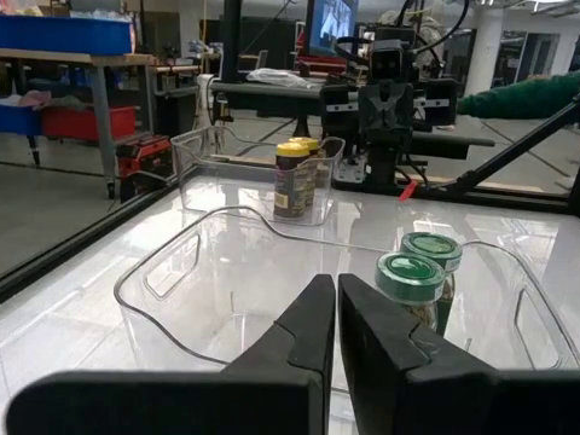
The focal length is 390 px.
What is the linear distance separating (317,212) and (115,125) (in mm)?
2987

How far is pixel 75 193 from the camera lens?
10.102 feet

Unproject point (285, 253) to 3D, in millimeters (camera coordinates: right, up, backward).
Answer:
(-5, -45, -498)

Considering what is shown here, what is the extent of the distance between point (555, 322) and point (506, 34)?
13.287ft

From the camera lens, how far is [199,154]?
775mm

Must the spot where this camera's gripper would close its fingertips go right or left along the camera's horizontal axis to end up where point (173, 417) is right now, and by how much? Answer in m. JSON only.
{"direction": "left", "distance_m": 0.024}

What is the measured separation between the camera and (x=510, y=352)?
0.344 meters

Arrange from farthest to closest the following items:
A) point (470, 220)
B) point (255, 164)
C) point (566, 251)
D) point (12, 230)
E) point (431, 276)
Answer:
point (12, 230), point (255, 164), point (470, 220), point (566, 251), point (431, 276)

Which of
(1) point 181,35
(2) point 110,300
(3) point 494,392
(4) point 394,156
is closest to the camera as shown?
(3) point 494,392

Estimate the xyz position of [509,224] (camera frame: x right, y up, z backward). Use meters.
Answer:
(0.353, -0.011, -0.617)

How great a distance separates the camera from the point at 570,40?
3519mm

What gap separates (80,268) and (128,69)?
330.6cm

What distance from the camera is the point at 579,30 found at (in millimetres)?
3488

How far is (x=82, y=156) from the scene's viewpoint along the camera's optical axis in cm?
386.3

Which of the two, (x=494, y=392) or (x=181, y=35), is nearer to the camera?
(x=494, y=392)

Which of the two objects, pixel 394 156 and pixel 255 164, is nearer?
pixel 394 156

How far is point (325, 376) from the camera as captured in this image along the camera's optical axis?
0.202 feet

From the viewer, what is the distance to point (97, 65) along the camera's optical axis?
275.8 centimetres

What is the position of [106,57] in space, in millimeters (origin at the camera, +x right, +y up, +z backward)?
(-1286, 1125, -2778)

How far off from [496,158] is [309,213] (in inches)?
13.68

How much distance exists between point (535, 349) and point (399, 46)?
40.5cm

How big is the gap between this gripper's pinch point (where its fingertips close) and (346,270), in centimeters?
36.3

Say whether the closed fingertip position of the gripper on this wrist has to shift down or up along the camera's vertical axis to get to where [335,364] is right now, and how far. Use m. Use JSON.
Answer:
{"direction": "down", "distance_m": 0.101}

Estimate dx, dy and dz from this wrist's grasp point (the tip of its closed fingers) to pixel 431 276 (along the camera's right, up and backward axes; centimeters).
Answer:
(7.8, -1.7, -13.8)

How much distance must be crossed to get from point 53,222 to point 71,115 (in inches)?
42.28

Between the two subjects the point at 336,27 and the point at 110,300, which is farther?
the point at 336,27

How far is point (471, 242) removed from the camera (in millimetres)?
544
